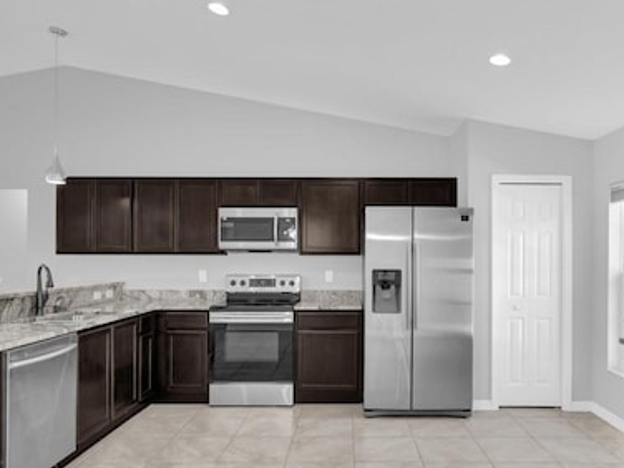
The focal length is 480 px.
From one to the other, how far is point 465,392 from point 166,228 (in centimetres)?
339

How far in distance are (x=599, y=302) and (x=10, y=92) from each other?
6.47 meters

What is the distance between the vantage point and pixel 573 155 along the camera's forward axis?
14.2 feet

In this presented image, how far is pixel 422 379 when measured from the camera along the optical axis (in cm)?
415

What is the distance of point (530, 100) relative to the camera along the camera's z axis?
3.74m

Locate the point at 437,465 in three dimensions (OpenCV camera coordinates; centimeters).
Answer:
(85, 157, 311)

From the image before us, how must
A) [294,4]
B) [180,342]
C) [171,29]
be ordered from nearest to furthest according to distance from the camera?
[294,4] < [171,29] < [180,342]

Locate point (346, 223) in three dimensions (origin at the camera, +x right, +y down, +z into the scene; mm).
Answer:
(369, -102, 5013)

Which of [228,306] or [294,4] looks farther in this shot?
[228,306]

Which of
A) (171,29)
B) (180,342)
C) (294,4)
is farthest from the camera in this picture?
(180,342)

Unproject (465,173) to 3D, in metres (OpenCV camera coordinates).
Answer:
(1.46, -0.57, 4.49)

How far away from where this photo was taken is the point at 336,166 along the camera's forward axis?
5.29 metres

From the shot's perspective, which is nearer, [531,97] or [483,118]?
[531,97]

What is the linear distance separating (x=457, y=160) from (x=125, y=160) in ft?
11.7

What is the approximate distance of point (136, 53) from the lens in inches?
188

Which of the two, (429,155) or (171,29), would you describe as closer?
(171,29)

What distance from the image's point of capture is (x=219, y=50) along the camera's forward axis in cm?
421

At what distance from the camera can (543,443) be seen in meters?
3.41

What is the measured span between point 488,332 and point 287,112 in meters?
3.12

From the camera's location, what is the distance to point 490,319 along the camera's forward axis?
428 cm

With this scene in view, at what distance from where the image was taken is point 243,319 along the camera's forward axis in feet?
15.1

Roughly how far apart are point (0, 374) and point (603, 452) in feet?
12.7

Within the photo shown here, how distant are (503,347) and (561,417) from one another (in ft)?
2.52
